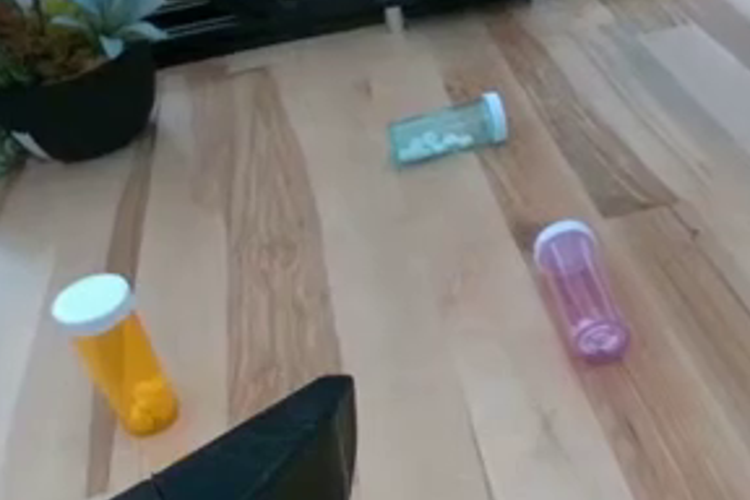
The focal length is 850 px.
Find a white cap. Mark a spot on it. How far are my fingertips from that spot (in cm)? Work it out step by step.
Where the fingertips would meet: pixel (577, 413), depth: about 10.9 cm
White cap: pixel (95, 303), depth: about 29.1 cm
Forward = object depth - fingertip depth = 29.1 - 10.9 = 18.2 cm
Right of the fingertips: about -14.9 cm
Down from the fingertips: about -0.7 cm
Total distance = sqrt(forward^2 + right^2 + down^2) = sqrt(18.2^2 + (-14.9)^2 + (-0.7)^2) = 23.5 cm
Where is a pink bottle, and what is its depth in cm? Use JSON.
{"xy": [569, 251], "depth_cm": 35.9}
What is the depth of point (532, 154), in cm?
45.2
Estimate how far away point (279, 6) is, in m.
0.596
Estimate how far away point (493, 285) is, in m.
0.372
